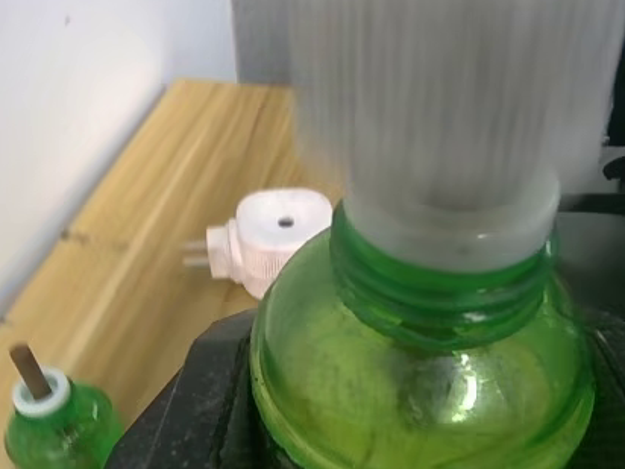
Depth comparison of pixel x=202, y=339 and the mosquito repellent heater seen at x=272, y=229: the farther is the mosquito repellent heater seen at x=272, y=229.
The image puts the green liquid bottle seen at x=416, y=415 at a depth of 6.2 centimetres.
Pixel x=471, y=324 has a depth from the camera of 6.0 centimetres.
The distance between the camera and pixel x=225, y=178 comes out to 43.7 centimetres.
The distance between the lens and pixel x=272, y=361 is 7.0 centimetres.
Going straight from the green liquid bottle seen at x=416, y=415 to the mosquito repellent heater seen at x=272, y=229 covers 27.3 centimetres.
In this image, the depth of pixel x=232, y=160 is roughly 45.5 centimetres.
